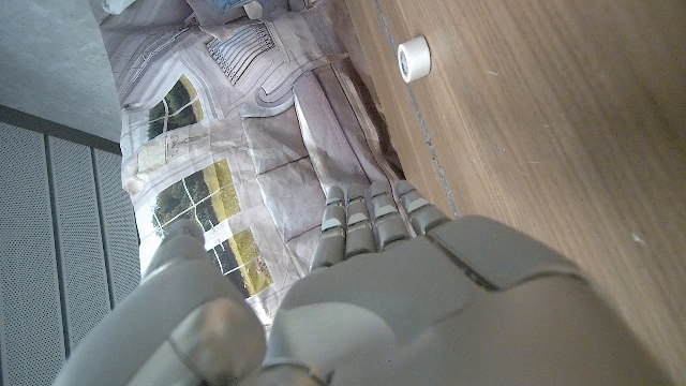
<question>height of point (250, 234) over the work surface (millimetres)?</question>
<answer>409</answer>
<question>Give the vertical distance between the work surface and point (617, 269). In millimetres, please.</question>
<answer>0</answer>
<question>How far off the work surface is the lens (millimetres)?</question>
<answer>121</answer>
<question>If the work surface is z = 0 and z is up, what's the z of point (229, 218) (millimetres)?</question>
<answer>445</answer>
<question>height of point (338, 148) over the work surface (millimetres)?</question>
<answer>139</answer>
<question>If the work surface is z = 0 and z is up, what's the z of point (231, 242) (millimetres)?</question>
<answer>458</answer>
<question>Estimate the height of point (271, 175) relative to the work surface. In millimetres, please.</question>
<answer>321</answer>
